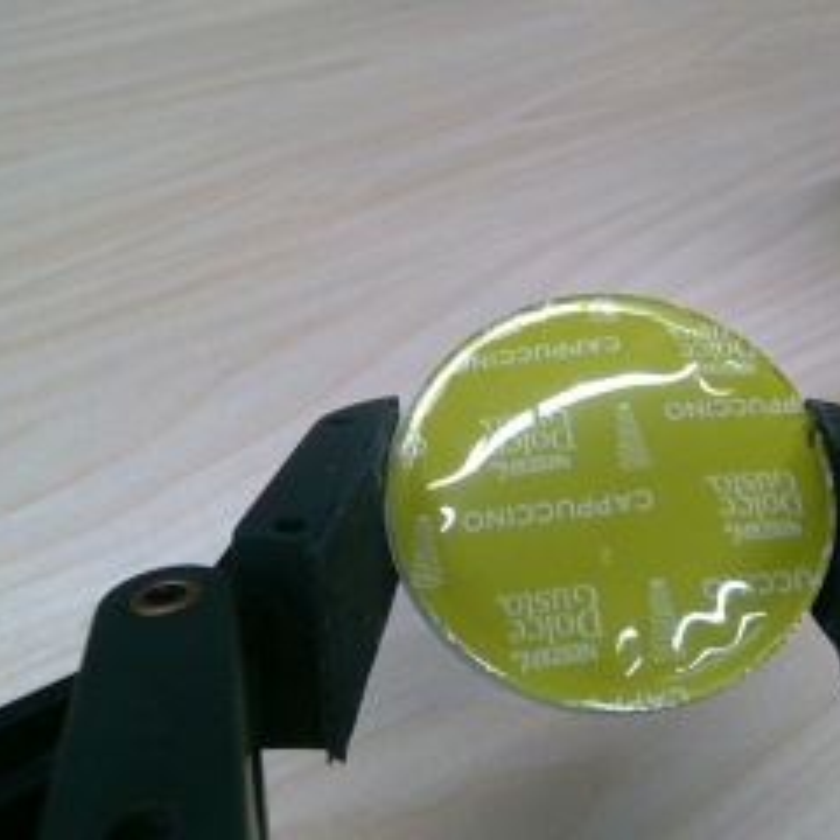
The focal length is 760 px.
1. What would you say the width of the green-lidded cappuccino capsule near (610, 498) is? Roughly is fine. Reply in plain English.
Approximately 0.05 m.
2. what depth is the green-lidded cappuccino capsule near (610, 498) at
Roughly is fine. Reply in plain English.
The camera is 0.08 m from the green-lidded cappuccino capsule near (610, 498).
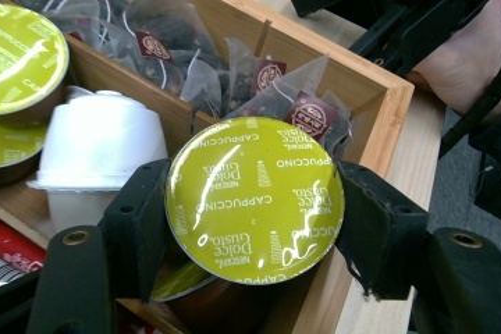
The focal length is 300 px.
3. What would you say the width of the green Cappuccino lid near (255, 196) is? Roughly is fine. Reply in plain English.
Approximately 0.05 m.
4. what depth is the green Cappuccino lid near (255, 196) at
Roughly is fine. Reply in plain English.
The camera is 0.08 m from the green Cappuccino lid near (255, 196).
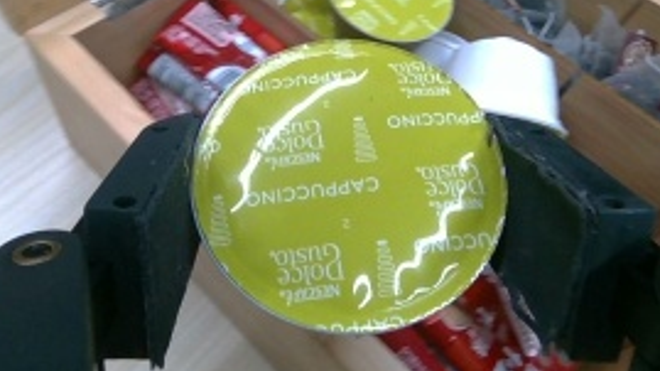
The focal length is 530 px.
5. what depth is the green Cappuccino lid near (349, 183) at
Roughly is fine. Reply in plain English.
The camera is 0.09 m from the green Cappuccino lid near (349, 183).
